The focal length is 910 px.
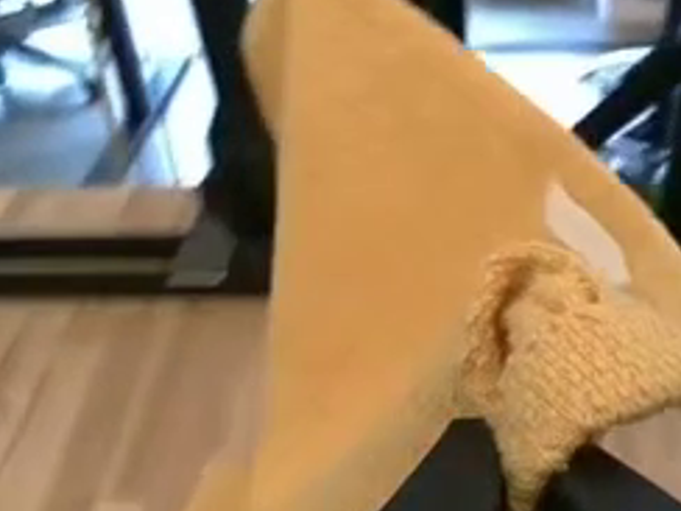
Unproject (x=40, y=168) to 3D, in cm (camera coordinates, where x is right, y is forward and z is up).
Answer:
(-79.9, 249.7, 22.7)

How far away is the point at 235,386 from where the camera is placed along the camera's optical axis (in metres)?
0.75

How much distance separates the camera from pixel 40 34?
2845 millimetres

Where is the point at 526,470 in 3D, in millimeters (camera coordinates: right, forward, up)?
(19, 91, -22)

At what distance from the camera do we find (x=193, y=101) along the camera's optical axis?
2.68 meters

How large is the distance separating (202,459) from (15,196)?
0.45 meters

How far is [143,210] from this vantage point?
95.3 cm

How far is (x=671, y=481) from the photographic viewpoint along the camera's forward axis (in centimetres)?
62.6

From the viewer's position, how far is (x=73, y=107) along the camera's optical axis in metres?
2.74

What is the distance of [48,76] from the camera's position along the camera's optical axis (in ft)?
9.50

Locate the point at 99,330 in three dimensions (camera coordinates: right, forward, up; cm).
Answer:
(-21.4, 81.9, -6.8)

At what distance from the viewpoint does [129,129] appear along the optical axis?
2573 mm

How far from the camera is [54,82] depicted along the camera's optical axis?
2.87m
